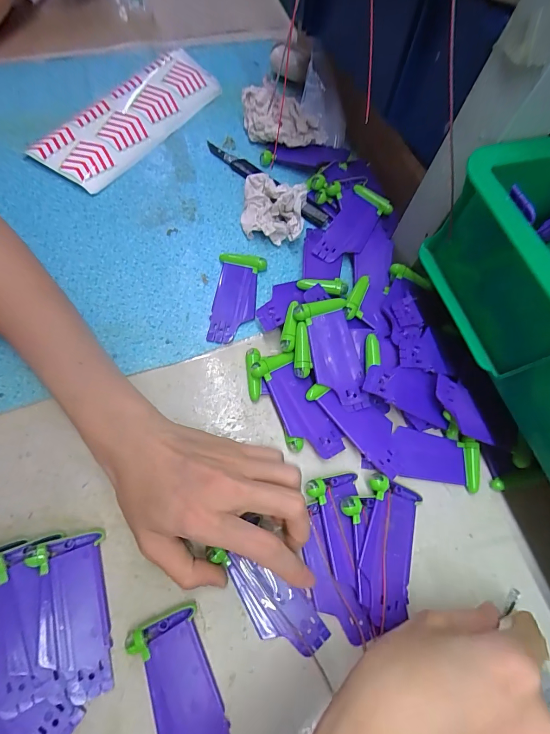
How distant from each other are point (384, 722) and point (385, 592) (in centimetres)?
7.9

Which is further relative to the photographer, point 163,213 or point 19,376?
point 163,213

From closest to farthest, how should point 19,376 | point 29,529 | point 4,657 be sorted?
point 4,657 → point 29,529 → point 19,376

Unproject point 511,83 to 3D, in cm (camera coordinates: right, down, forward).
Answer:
(13.5, -16.2, 20.0)

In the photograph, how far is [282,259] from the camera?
343 mm

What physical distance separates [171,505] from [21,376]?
0.556 ft

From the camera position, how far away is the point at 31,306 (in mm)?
238

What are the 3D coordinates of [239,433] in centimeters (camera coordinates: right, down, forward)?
(-2.8, 5.2, 27.7)

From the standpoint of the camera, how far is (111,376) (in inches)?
9.80

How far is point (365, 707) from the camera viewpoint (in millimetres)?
161

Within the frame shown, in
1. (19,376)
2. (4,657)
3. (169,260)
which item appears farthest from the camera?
(169,260)

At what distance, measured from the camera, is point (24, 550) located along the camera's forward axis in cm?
22.6

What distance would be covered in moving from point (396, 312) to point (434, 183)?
4.19 inches

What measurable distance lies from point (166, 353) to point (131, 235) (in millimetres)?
131

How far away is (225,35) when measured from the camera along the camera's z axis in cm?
48.4

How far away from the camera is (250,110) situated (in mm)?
371

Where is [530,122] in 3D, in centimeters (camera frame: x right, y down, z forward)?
(15.2, -14.5, 20.8)

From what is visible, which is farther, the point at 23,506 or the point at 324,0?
the point at 324,0

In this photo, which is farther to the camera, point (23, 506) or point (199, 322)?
point (199, 322)

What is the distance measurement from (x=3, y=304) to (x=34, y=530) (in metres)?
0.16

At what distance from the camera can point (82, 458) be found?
0.26 meters

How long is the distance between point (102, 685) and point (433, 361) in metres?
0.31

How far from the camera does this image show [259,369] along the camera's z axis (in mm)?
277
